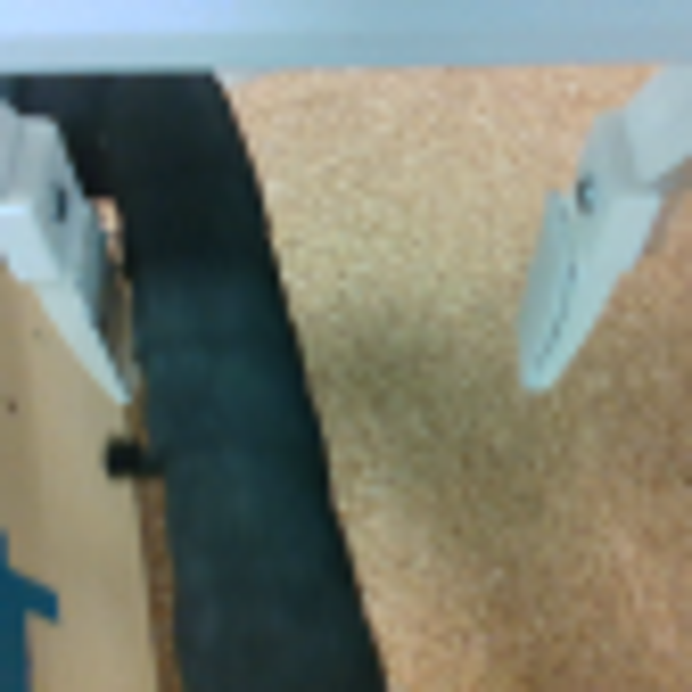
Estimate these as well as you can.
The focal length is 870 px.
how much further is point (457, 416) than point (267, 300) from the cam 16.2 centimetres behind.
Between point (572, 638) and point (399, 275), how much farther out is the latter? About 6.8 centimetres further away.
From the camera, how far is point (580, 473)? It's 28.3 centimetres away.
How far is it from point (457, 416) over to point (580, 473)? Close to 4.5 centimetres.
What's the camera's distance to point (53, 473)? Roughly 22.5 centimetres.
How far back from the lens is point (457, 284)? Around 32.3 centimetres.
distance from point (53, 473) to point (457, 284)? Somewhere around 16.2 centimetres.
